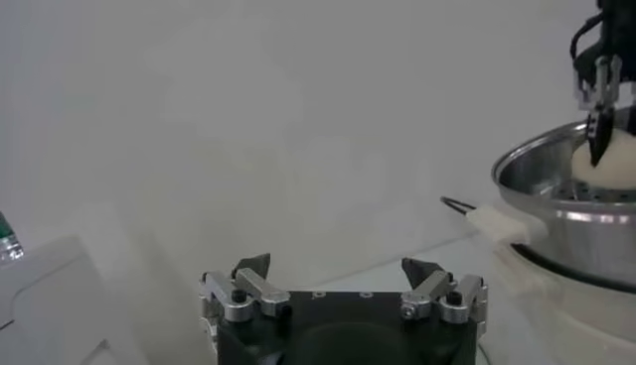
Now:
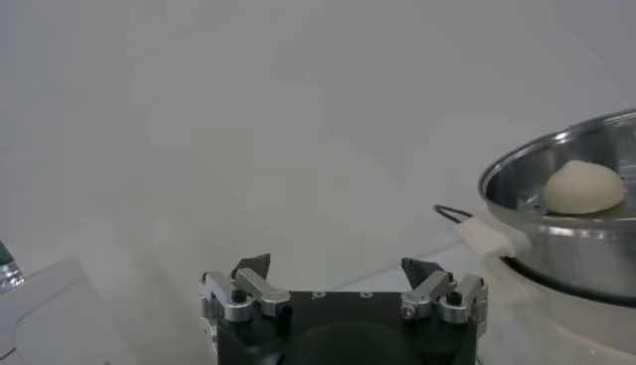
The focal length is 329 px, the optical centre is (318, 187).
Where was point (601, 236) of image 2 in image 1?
[622, 221]
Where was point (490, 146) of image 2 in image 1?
[500, 139]
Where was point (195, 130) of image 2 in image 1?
[201, 111]
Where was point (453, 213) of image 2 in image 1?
[459, 205]
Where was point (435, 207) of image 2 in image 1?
[442, 199]
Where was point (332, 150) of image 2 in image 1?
[339, 137]
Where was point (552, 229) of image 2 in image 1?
[569, 215]
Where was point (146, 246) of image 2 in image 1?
[147, 227]
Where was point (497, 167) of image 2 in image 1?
[512, 155]
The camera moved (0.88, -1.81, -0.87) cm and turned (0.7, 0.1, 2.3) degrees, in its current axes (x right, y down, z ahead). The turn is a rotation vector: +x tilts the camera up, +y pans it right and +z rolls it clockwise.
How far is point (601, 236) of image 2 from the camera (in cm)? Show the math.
In image 1: (622, 221)
Lens distortion: small
Corrected for the turn = (622, 221) rotated by (-0.7, -0.1, -2.3) degrees = (622, 213)
Shift in y = 213 - 236 = -23 px
Pixels from centre = 213 - 187 = 26 px
Depth = (focal length * move down - pixels from centre * move ahead) / shift = (329 * (-1.81) - 26 * (-0.87)) / (-23) = (-595.49 - (-22.62)) / (-23) = -572.87 / (-23) = 24.9 cm
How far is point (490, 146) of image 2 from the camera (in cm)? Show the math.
In image 1: (500, 139)
Lens distortion: small
Corrected for the turn = (500, 139) rotated by (-0.7, -0.1, -2.3) degrees = (497, 136)
Shift in y = 136 - 146 = -10 px
Pixels from centre = 136 - 187 = -51 px
Depth = (focal length * move down - pixels from centre * move ahead) / shift = (329 * (-1.81) - (-51) * (-0.87)) / (-10) = (-595.49 - 44.37) / (-10) = -639.86 / (-10) = 64.0 cm
